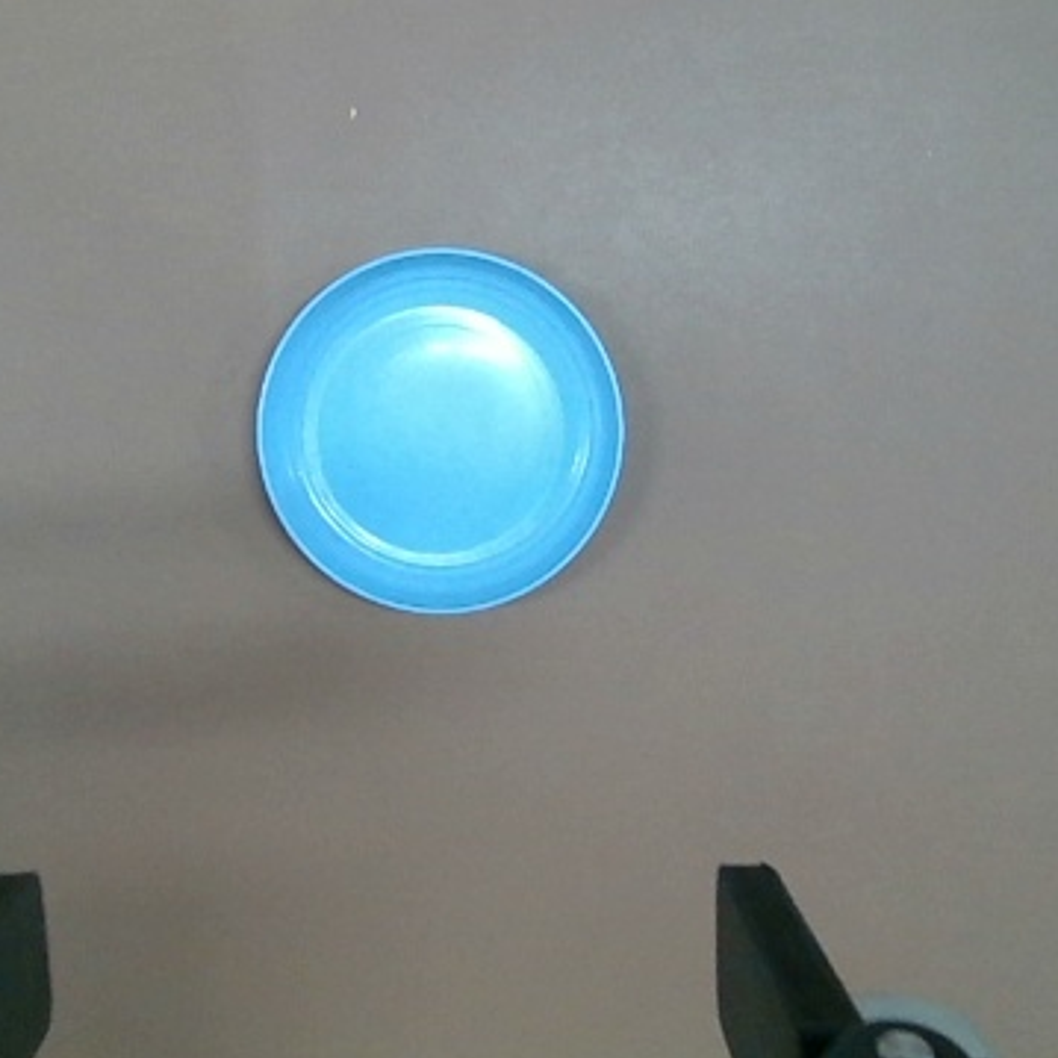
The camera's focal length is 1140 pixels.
would the blue plate at [440, 396] be more than 500mm across
Answer yes or no.
=> no
depth from camera for the blue plate at [440, 396]
=> 623mm
